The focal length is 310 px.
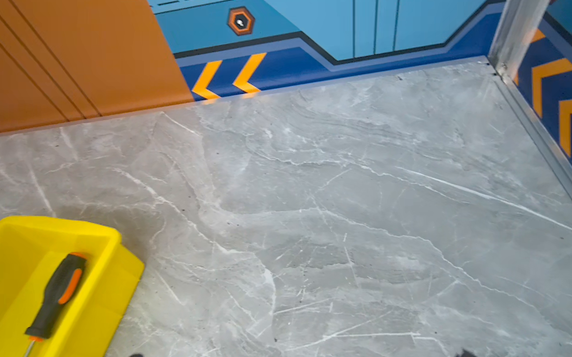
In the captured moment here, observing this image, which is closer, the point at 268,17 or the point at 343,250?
the point at 343,250

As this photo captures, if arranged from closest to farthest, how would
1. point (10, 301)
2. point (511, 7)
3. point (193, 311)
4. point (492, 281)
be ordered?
point (492, 281) → point (193, 311) → point (10, 301) → point (511, 7)

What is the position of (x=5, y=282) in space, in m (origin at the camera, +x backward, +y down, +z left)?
(-0.398, 0.124, 0.351)

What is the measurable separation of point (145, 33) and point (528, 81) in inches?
25.87

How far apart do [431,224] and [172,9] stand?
49.5cm

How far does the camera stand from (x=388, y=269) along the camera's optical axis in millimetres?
348

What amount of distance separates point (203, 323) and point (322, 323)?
0.450 feet

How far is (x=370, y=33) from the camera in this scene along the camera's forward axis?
0.542 metres

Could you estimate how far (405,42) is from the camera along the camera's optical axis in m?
0.552

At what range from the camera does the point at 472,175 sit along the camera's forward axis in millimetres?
400

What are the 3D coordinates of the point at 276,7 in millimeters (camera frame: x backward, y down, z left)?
(-513, -258, 14)

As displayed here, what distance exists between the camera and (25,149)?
0.611 meters

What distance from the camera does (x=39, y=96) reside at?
2.069ft

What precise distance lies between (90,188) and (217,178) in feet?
0.708

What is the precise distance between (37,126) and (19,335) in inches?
18.23

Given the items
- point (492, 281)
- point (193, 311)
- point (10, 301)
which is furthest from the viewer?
point (10, 301)

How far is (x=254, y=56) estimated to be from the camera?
0.573 m

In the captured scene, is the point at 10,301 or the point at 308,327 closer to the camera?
the point at 308,327

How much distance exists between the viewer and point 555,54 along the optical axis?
1.476ft

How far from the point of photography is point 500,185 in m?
0.384

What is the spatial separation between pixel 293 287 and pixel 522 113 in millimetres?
413

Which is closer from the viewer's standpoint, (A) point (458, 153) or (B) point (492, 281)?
(B) point (492, 281)

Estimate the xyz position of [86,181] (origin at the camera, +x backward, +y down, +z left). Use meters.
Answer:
(-0.526, 0.006, 0.329)
